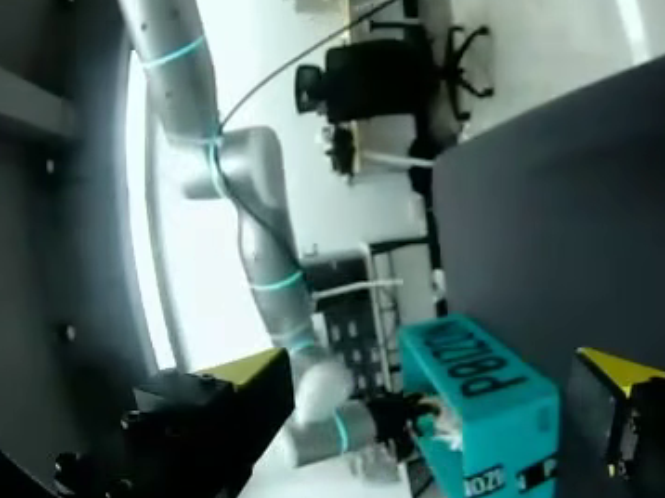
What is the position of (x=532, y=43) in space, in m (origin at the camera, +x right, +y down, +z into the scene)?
(0.892, -0.968, 1.476)

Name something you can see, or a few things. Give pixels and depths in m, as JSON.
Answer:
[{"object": "box", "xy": [480, 422], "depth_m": 0.460}]

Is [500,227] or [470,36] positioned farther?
[470,36]

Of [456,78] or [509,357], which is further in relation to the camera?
[456,78]

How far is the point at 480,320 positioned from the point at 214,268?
2.80 meters

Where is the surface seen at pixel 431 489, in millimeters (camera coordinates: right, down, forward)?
(774, 2305, 3142)

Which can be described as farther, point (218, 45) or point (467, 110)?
point (218, 45)

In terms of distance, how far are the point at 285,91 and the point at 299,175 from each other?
27.78 inches

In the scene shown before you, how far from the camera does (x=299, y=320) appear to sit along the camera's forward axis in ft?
2.25

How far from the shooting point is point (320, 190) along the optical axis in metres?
3.12

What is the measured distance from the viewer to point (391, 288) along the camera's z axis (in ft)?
10.75

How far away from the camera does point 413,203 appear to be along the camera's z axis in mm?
3190

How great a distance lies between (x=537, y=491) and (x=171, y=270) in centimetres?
324.1

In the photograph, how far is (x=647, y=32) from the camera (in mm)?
786

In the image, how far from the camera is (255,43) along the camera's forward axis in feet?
9.92

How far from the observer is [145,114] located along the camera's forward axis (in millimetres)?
3059

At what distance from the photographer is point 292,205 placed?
3129 mm

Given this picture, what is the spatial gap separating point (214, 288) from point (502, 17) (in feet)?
9.55
